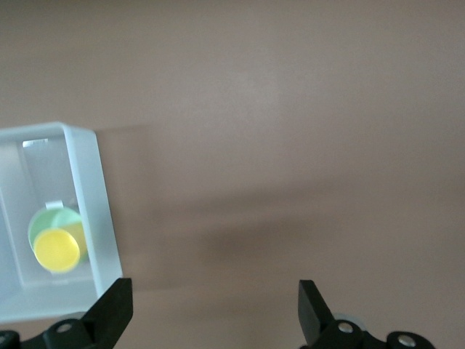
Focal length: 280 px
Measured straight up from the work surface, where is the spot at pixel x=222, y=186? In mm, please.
0 millimetres.
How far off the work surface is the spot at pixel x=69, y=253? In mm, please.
85 millimetres.
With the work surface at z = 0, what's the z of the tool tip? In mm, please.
382 millimetres.
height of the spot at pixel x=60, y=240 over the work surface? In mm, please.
85 millimetres.
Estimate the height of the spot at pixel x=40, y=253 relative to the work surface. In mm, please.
88 millimetres.
